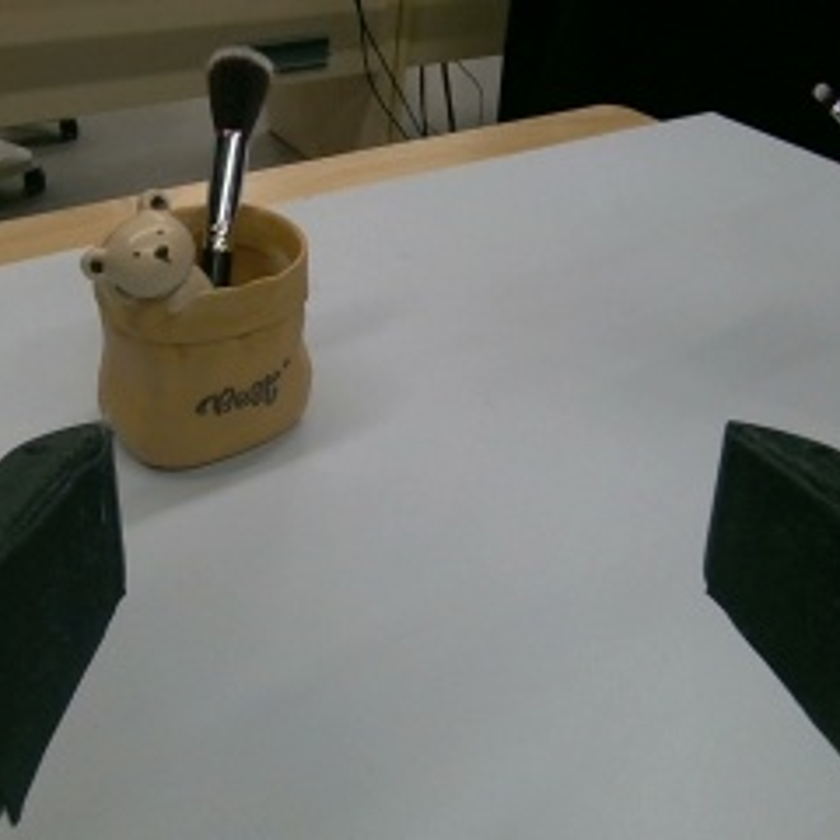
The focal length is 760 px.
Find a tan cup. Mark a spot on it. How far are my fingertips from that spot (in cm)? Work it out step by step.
Where the fingertips would meet: pixel (402, 470), depth ≈ 11.4 cm
Tan cup: pixel (204, 365), depth ≈ 26.8 cm
Forward = object depth − fingertip depth = 26.8 − 11.4 = 15.4 cm
Right of the fingertips ≈ -5.6 cm
Down from the fingertips ≈ -2.7 cm
Total distance = √(forward² + right² + down²) = √(15.4² + (-5.6)² + (-2.7)²) = 16.6 cm
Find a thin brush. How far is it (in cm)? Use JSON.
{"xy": [239, 71], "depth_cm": 28.5}
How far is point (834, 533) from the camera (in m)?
0.074
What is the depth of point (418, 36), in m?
1.665
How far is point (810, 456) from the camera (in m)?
0.083
